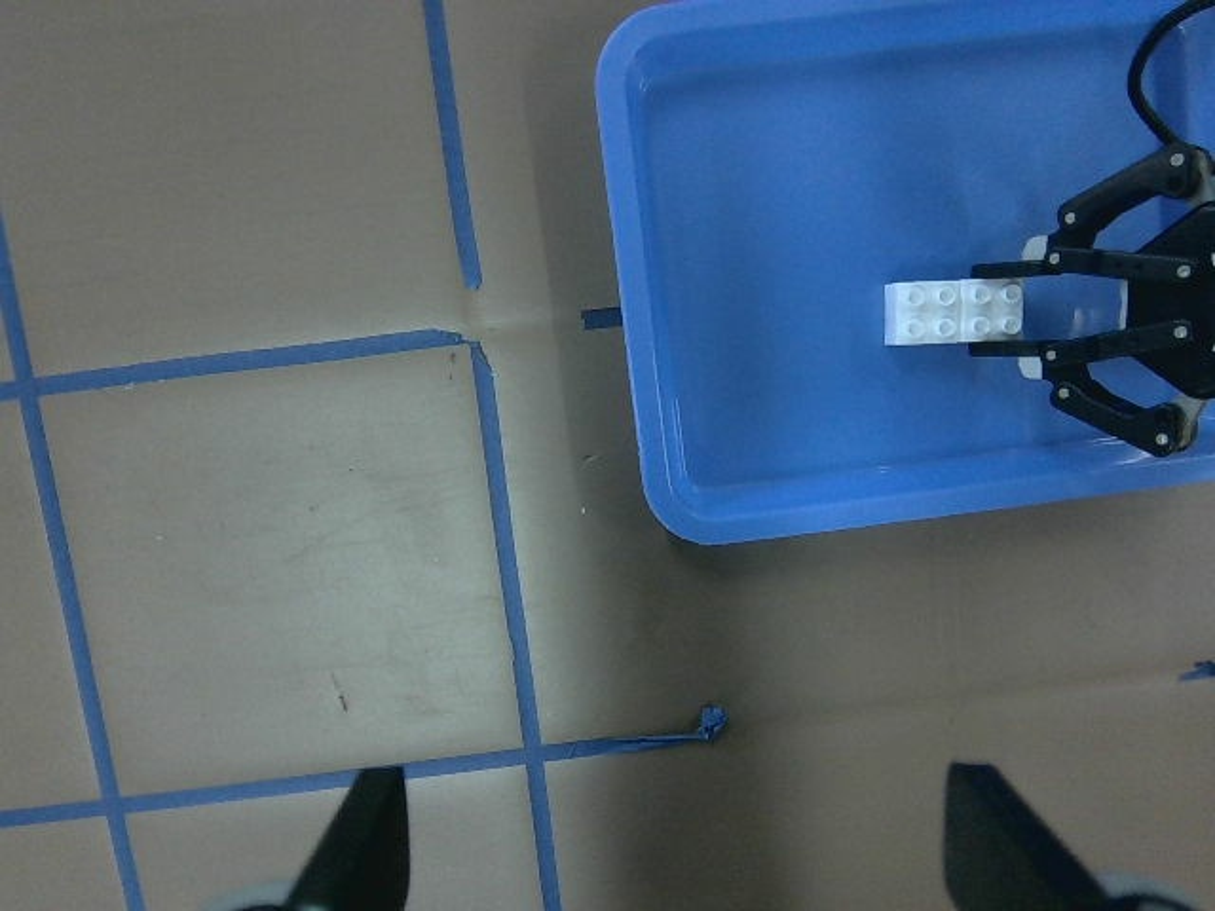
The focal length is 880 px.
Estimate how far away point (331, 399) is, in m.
0.471
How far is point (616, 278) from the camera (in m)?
0.465
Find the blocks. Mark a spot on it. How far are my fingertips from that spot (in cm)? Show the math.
Where the fingertips would meet: at (680, 774), depth ≈ 16.0 cm
Blocks: at (948, 314), depth ≈ 45.2 cm
Ahead = object depth − fingertip depth = 45.2 − 16.0 = 29.2 cm
Right of the fingertips ≈ 16.0 cm
Down from the fingertips ≈ -13.2 cm
Total distance = √(ahead² + right² + down²) = √(29.2² + 16.0² + (-13.2)²) = 35.8 cm
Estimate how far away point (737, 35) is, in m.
0.429
